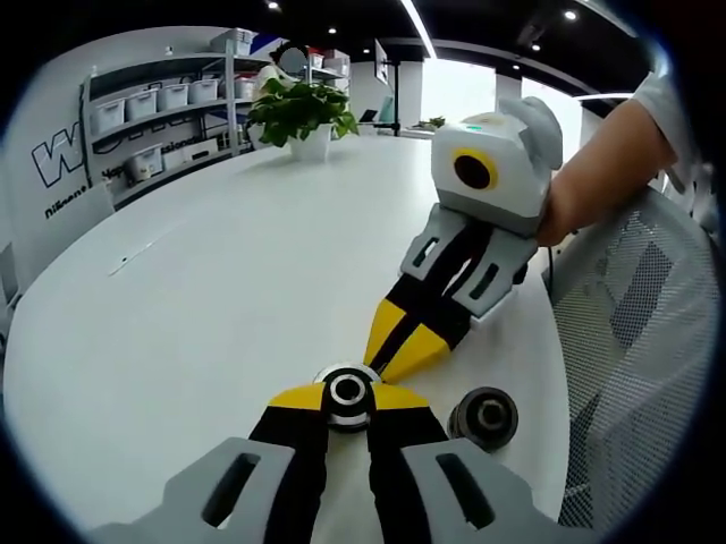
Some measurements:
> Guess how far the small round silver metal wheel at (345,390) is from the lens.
122 millimetres
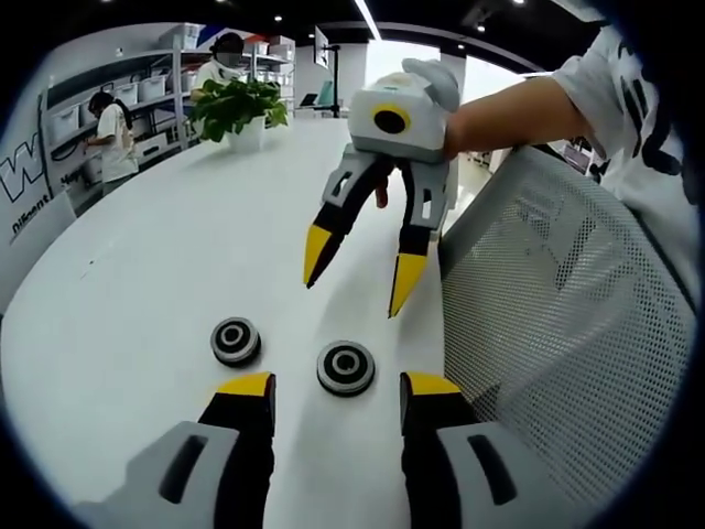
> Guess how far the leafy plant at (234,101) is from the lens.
534 millimetres
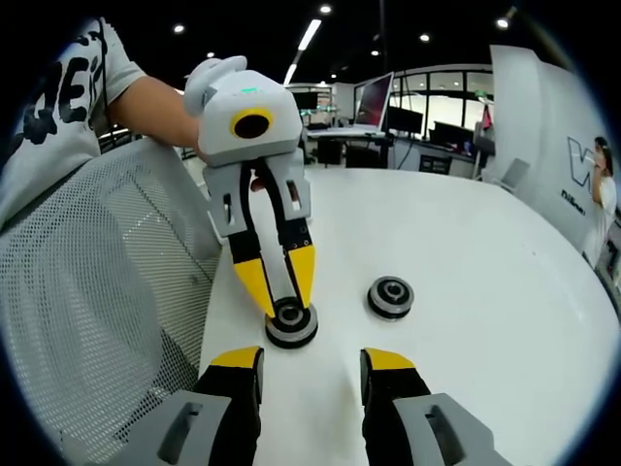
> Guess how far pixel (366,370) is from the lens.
86 millimetres
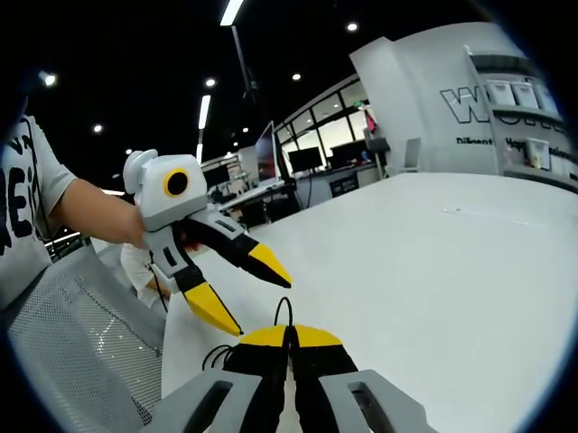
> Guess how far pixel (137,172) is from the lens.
144 millimetres
